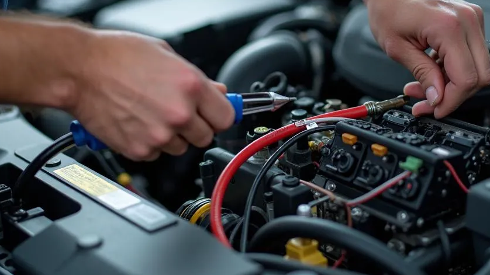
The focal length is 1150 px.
For this image, determine the depth of the blue handled tool. Reply in plain English. Answer: The distance from the camera to the blue handled tool is 82.8 centimetres.
Please tell me whether the point at (85, 228) or the point at (177, 169) is farther from the camera. Reply in plain English. Answer: Between the point at (85, 228) and the point at (177, 169), the more distant from the lens is the point at (177, 169).
How far off is the point at (192, 107) from whoever took this picture? Reply in plain English. Answer: From the viewpoint of this photo, the point at (192, 107) is 77.1 centimetres away.
